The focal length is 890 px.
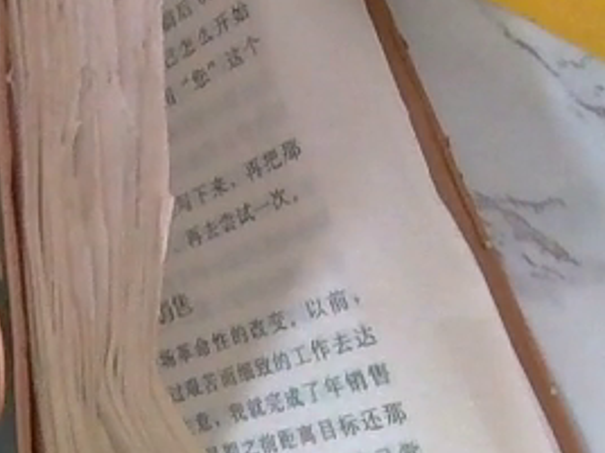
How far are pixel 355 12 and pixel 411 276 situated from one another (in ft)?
0.136

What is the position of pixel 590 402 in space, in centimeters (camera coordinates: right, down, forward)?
(3.9, 2.4, 13.2)

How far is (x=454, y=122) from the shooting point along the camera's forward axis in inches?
5.33

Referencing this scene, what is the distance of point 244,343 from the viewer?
0.500ft

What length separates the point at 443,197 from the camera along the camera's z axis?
0.449ft

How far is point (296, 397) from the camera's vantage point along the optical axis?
0.150 meters

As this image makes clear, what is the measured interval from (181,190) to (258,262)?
19 millimetres

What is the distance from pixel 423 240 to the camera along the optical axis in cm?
13.9

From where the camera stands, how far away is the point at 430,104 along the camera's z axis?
13.6 cm

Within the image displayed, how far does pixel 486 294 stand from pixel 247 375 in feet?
0.139

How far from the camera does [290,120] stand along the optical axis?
0.145 metres

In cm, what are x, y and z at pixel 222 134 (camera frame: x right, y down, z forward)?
(-1.4, -1.6, 15.0)

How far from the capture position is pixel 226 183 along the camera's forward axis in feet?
0.495

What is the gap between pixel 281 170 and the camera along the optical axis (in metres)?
0.147

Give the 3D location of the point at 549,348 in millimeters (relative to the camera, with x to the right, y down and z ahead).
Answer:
(34, 17, 134)

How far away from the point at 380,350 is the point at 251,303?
0.023 m
